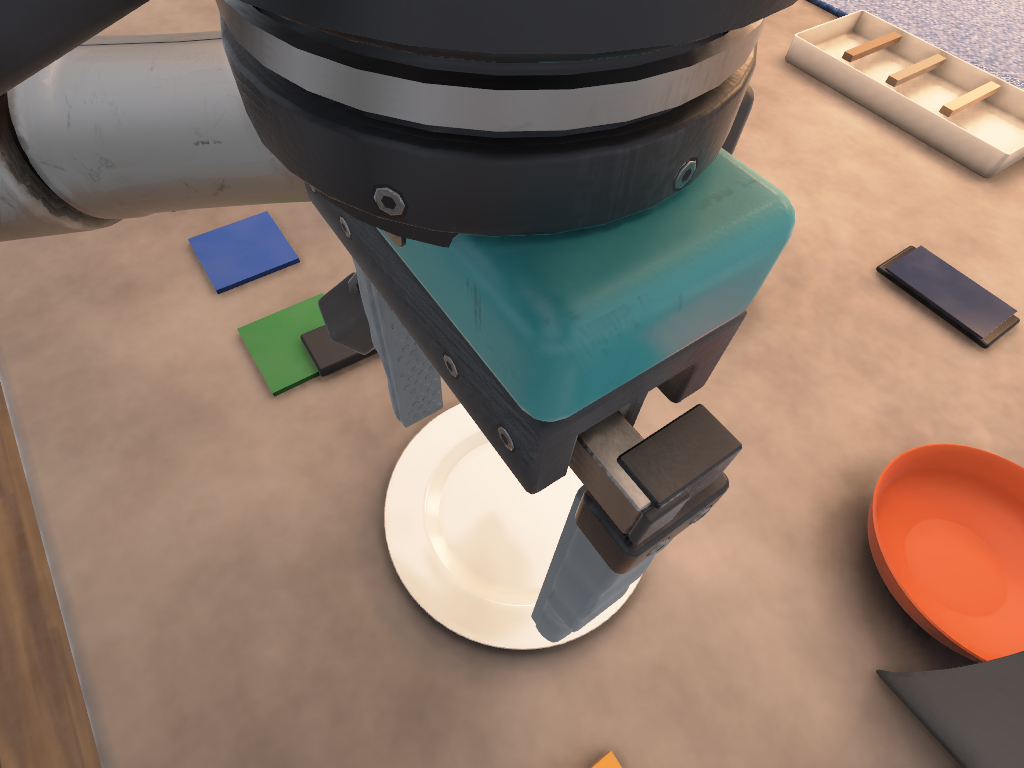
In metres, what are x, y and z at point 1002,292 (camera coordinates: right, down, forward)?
(0.564, -0.105, 0.659)

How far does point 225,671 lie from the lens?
40.5 cm

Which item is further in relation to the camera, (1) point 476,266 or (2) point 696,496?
(2) point 696,496

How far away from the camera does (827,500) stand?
50.2 cm

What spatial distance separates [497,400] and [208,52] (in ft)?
0.636

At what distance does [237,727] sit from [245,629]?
63mm

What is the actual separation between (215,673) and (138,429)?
0.228 m

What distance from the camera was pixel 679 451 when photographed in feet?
0.265

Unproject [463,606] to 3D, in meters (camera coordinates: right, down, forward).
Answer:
(-0.036, 0.165, 0.425)

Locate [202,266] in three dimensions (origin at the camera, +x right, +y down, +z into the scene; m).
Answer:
(-0.333, -0.126, 0.616)

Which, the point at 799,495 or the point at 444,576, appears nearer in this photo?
the point at 444,576

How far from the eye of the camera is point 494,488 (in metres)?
0.487

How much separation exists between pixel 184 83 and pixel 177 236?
0.520m

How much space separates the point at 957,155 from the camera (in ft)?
2.595

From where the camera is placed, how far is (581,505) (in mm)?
91

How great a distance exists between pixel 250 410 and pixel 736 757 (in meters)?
0.473

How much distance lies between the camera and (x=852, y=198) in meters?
0.741

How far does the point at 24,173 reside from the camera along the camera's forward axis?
0.694 ft

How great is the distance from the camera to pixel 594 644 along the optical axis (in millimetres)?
427

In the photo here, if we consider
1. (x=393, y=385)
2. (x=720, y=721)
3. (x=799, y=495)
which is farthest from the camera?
(x=799, y=495)

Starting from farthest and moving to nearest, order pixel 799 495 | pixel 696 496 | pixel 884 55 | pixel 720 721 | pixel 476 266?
pixel 884 55
pixel 799 495
pixel 720 721
pixel 696 496
pixel 476 266

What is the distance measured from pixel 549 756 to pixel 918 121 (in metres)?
0.934

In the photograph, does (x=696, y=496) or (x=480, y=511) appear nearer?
(x=696, y=496)
